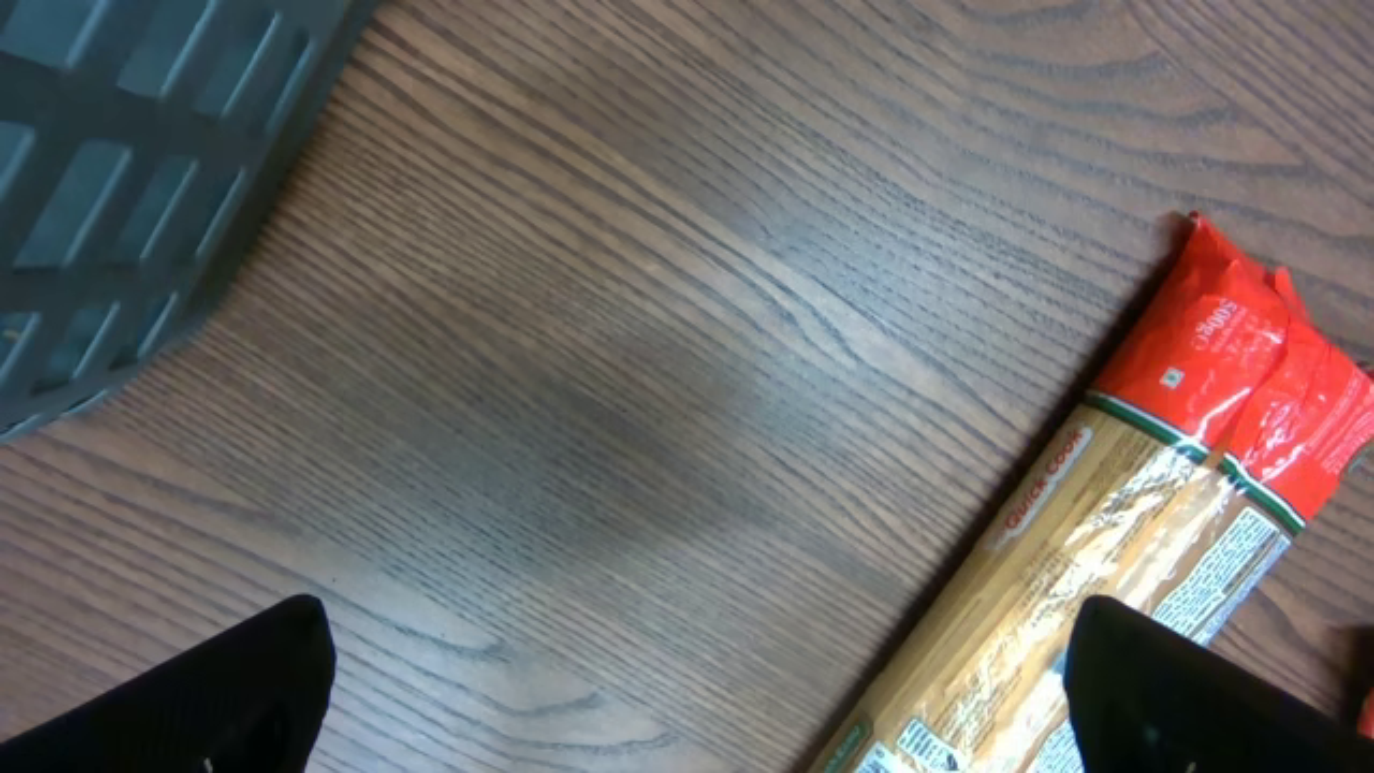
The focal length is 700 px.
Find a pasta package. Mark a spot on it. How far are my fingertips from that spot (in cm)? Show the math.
Where the fingertips would meet: at (683, 635), depth ≈ 9.5 cm
Pasta package: at (1171, 492), depth ≈ 21.9 cm
Forward = object depth - fingertip depth = 21.9 - 9.5 = 12.4 cm
Right of the fingertips ≈ 15.3 cm
Down from the fingertips ≈ -0.1 cm
Straight-line distance = √(forward² + right² + down²) = √(12.4² + 15.3² + (-0.1)²) = 19.7 cm
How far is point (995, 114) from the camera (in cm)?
22.6
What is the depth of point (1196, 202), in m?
0.23
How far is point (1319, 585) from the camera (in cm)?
25.7
